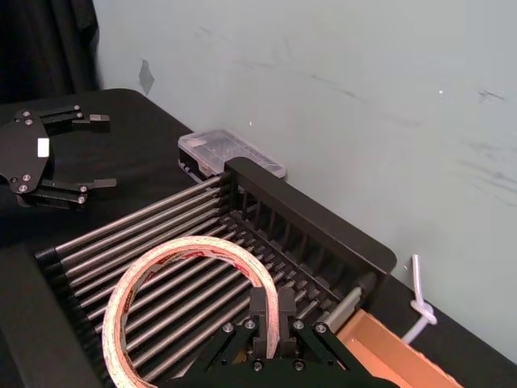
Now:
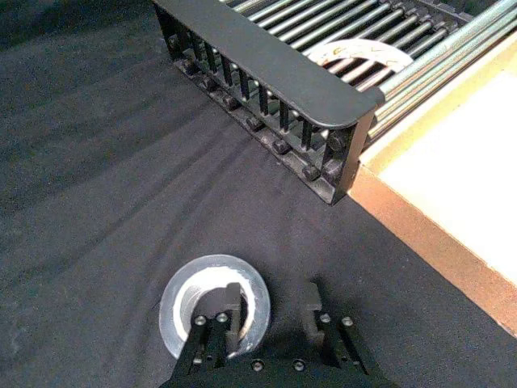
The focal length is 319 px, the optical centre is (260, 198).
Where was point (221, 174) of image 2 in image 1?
out of view
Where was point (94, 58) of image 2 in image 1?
out of view
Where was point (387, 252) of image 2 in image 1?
out of view
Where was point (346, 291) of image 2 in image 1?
out of view
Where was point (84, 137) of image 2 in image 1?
out of view
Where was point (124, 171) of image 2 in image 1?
out of view
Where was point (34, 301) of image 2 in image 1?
out of view
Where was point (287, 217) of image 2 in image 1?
out of view
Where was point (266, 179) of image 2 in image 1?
out of view
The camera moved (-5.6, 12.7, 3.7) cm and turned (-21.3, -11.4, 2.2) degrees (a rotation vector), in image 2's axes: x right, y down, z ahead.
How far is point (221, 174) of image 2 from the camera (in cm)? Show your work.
Match in image 1: out of view, so can't triangulate
Estimated depth ≈ 24.2 cm
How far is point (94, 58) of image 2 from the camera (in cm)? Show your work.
Match in image 1: out of view, so can't triangulate
Estimated depth ≈ 32.9 cm
